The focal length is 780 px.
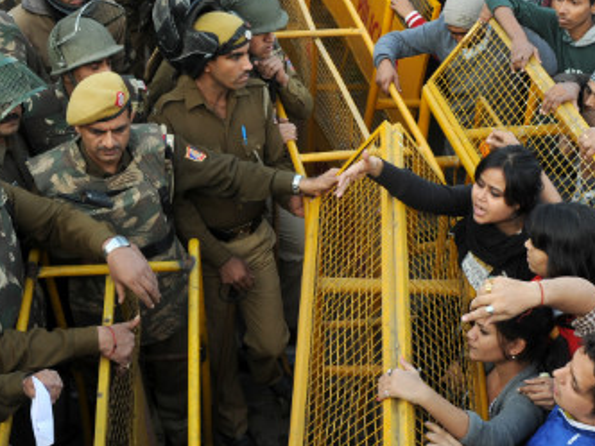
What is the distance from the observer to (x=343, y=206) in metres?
3.84

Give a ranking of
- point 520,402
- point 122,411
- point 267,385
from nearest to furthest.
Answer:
1. point 520,402
2. point 122,411
3. point 267,385

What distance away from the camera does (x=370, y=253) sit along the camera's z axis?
3.58m

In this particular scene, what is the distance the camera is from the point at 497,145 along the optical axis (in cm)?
361

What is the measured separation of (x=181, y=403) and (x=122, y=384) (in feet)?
3.81

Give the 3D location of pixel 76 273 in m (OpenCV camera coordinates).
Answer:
(-0.99, 0.22, 3.46)

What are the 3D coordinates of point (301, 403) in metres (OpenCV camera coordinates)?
(0.02, 0.71, 3.04)

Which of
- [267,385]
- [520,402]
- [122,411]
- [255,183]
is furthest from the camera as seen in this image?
[267,385]

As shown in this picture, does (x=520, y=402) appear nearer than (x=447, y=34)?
Yes

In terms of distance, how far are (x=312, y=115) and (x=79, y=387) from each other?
9.18 ft

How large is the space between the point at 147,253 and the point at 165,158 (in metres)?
0.48

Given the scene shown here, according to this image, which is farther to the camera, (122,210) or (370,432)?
(122,210)

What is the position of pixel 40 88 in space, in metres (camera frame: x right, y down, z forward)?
(-1.26, -0.66, 3.82)

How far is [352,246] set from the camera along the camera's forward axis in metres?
3.79

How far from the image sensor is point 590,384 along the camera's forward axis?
7.57 feet

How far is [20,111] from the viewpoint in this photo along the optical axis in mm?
3921

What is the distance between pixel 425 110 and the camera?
15.4 ft

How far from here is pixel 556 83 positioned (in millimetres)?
4041

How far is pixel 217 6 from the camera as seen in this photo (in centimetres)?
441

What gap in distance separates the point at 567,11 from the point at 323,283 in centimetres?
240

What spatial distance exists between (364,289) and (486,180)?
27.3 inches

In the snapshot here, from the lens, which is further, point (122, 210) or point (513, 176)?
point (122, 210)

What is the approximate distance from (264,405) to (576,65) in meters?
2.86
